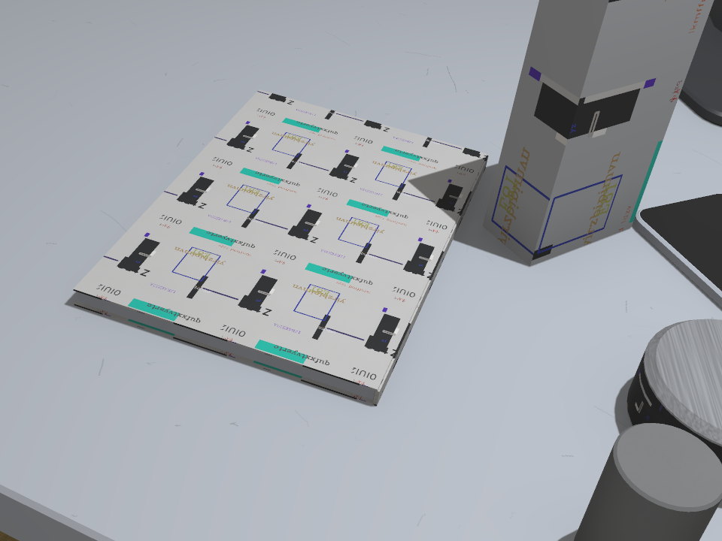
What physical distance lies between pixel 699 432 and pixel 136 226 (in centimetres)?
28.5

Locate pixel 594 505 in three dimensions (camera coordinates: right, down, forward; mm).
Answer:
(88, 88, 379)

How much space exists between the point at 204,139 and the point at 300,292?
0.522 feet

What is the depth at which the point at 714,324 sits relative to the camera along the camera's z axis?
18.50 inches

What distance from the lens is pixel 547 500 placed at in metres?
0.420

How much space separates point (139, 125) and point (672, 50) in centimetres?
30.7

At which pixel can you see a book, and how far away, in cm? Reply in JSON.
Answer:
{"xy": [294, 244], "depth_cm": 51.8}

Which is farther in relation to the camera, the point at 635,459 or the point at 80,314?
the point at 80,314

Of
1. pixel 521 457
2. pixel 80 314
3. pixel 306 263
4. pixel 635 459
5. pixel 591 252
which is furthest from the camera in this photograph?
pixel 591 252

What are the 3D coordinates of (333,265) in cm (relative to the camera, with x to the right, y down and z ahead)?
(-1.4, -0.2, 50.8)

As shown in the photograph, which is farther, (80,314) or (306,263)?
(306,263)

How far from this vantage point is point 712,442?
1.366 feet

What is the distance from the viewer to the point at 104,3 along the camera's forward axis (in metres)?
0.729

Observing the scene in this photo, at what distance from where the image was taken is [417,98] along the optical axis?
2.225 feet

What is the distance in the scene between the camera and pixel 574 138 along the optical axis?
0.499 m

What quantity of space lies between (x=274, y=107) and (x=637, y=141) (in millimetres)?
221

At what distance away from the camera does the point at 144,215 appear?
20.51 inches

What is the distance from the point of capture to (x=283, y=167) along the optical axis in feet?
1.879
